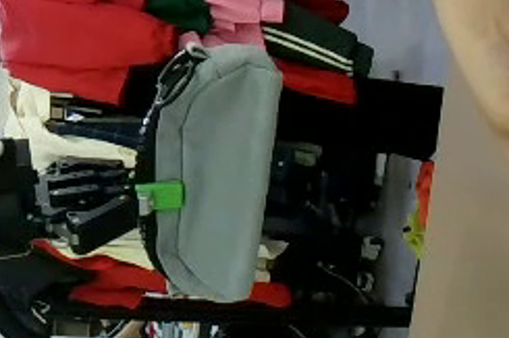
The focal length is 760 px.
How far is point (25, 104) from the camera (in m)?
1.928
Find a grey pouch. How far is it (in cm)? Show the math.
Location: (208, 137)
Endpoints: (185, 292), (222, 46)
Apparent span = √((222 − 185)² + (292 − 46)²) = 249 px
True span ≈ 20.9 cm
Depth = focal length × true span ÷ apparent span = 760 × 20.9 ÷ 249 = 63.8 cm
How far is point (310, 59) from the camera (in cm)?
186.9
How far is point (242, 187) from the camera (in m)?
0.596
